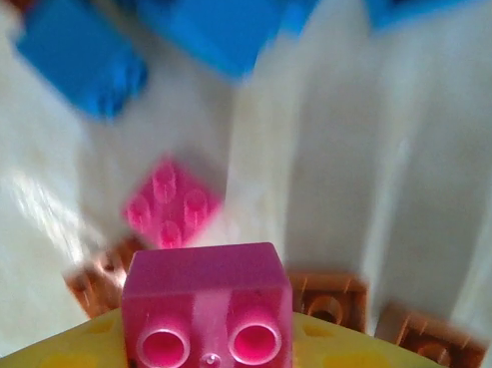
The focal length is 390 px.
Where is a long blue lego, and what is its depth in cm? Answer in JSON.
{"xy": [69, 43], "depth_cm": 14.6}
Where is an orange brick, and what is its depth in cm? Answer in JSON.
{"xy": [96, 284], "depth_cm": 16.1}
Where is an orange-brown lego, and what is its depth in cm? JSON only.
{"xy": [426, 335], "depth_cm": 15.0}
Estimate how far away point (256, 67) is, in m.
0.171
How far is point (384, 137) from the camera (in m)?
0.167
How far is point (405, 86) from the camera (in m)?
0.165
